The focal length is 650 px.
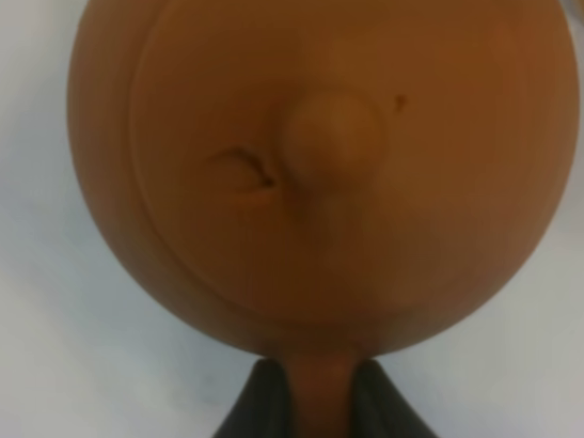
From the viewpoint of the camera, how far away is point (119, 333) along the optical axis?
0.249m

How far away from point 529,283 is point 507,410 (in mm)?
48

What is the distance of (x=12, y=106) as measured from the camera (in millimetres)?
227

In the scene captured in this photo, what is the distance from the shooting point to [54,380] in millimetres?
264

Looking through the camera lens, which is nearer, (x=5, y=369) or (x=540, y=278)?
(x=540, y=278)

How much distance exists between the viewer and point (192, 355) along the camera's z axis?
24.5 cm

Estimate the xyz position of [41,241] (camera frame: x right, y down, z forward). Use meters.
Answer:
(-0.093, 0.009, 0.244)

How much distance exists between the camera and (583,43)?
175 millimetres

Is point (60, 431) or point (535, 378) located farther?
point (60, 431)

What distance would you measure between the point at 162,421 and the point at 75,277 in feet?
0.220

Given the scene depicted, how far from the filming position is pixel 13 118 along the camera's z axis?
229 millimetres

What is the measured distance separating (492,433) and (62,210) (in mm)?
170

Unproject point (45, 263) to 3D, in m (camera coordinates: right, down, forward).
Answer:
(-0.093, 0.017, 0.247)

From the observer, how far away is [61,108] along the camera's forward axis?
22.2 cm

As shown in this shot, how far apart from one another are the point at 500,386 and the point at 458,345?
0.064ft

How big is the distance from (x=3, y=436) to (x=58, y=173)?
128 millimetres

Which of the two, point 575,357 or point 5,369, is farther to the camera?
point 5,369

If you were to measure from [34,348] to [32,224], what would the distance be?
5.3 centimetres

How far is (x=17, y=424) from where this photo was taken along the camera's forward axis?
279mm

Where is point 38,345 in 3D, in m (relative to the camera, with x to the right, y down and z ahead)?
(-0.100, 0.050, 0.261)

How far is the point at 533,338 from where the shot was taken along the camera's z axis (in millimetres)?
209
